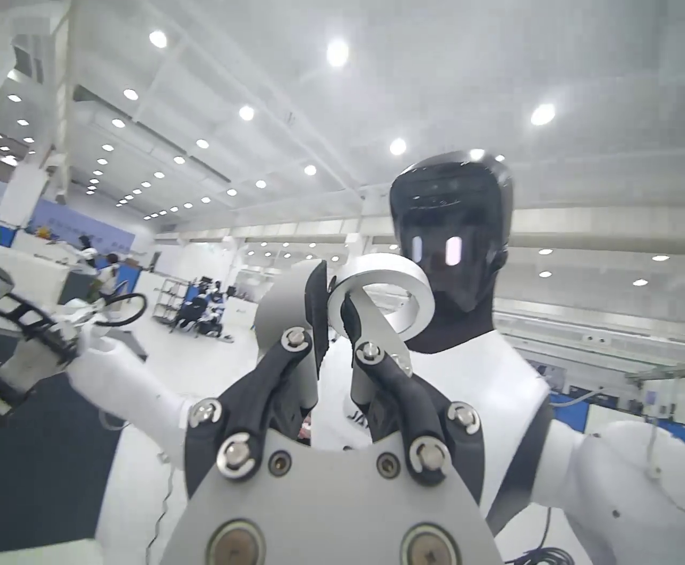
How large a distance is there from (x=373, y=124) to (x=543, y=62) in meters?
2.329

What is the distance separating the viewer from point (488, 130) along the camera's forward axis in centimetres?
380.4

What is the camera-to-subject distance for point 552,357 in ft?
19.817

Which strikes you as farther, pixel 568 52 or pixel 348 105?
pixel 348 105

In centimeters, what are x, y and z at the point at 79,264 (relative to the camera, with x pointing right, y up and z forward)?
(-347.4, 29.3, 328.9)

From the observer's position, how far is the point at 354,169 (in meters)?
5.145

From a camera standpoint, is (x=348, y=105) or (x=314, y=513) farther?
(x=348, y=105)

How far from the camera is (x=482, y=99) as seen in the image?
341.9 centimetres

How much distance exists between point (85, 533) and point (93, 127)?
7843 millimetres

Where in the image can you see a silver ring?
(383, 266)

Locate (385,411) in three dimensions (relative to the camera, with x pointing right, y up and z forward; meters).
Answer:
(0.016, -0.040, 0.081)

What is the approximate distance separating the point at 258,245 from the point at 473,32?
6495mm

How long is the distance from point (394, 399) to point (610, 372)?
26.253ft

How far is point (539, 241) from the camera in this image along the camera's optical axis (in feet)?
16.673

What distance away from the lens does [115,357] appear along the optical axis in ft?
1.343

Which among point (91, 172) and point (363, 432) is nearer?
point (363, 432)

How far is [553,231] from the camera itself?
4.732 meters

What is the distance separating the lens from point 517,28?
257.8cm
